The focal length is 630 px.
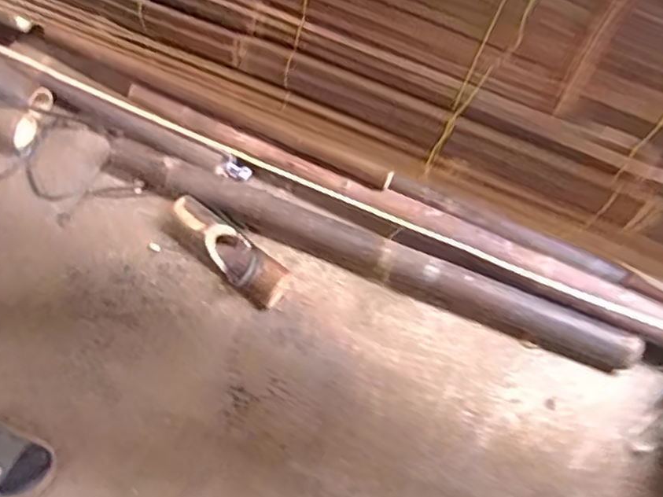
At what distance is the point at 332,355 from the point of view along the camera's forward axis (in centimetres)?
121.2

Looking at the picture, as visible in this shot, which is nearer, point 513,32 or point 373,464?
point 513,32

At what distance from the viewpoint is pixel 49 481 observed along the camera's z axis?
1031 millimetres

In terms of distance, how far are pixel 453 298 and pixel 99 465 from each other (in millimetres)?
731

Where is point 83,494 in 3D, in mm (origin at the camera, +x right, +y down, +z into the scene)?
(-416, 413, 1034)

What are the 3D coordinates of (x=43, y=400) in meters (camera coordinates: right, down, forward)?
(-0.517, 0.274, 1.101)

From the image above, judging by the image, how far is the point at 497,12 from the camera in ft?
2.02

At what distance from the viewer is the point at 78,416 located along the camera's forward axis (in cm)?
110.3

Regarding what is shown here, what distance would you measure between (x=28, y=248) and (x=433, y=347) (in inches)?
32.74

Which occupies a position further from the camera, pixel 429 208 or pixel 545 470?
pixel 429 208

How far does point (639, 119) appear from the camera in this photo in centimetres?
63.5

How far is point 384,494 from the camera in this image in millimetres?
1096

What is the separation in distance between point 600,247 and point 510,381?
1.778ft

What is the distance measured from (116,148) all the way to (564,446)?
106.7 centimetres

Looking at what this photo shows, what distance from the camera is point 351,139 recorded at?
30.57 inches

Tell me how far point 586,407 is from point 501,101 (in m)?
0.77

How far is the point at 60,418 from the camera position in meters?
1.09

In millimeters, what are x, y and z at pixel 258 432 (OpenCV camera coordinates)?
(-133, 332, 1138)

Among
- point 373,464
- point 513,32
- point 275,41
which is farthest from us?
point 373,464

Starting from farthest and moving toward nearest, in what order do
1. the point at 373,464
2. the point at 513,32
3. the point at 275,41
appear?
the point at 373,464, the point at 275,41, the point at 513,32

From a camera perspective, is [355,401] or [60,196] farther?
[60,196]

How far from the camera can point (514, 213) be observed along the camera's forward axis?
0.77 metres

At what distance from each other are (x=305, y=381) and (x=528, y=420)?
41.9 centimetres
